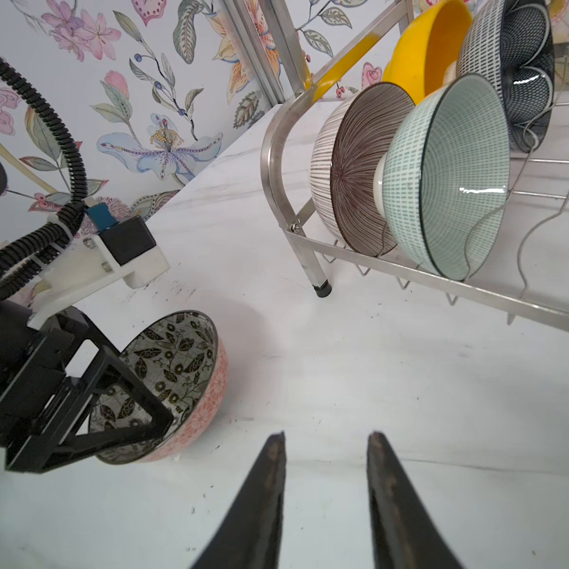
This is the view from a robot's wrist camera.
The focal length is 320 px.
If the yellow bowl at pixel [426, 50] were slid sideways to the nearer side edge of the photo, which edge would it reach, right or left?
Right
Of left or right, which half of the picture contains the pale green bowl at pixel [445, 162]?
Right
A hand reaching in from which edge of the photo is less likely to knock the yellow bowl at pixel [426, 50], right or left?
Left
